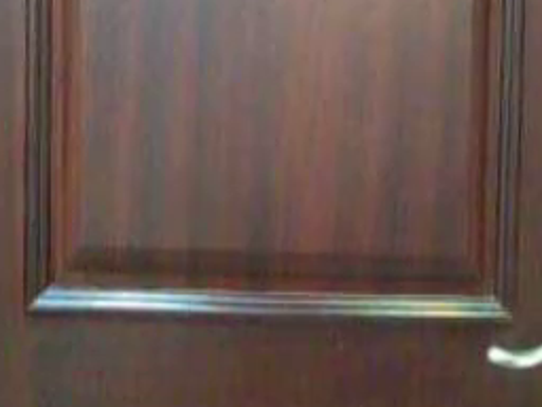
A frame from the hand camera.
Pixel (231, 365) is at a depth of 62.6 centimetres.
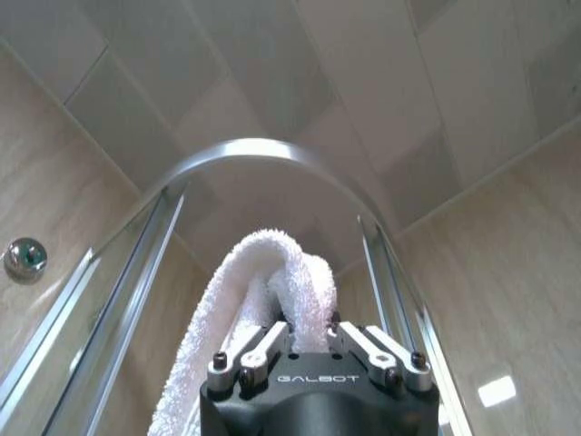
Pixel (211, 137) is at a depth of 118.2 centimetres.
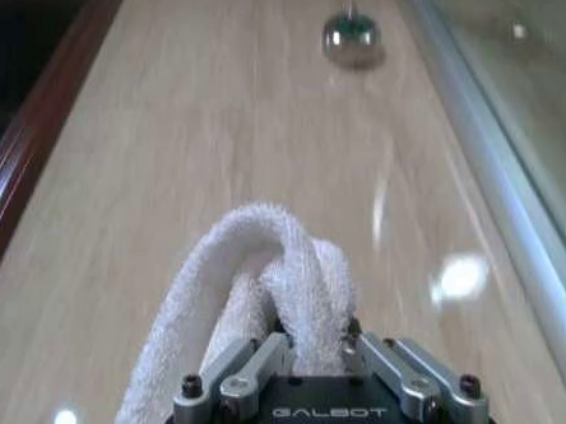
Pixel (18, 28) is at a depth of 77.2 centimetres.
